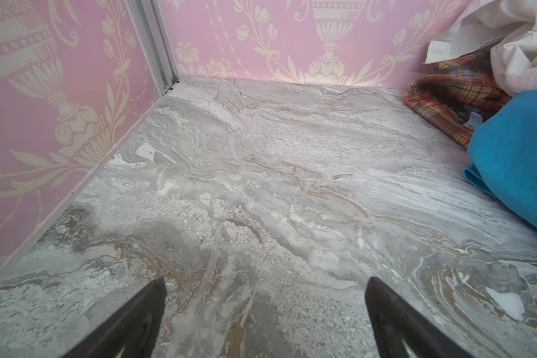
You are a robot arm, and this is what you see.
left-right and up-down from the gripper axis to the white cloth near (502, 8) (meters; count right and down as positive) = +0.305, -0.143
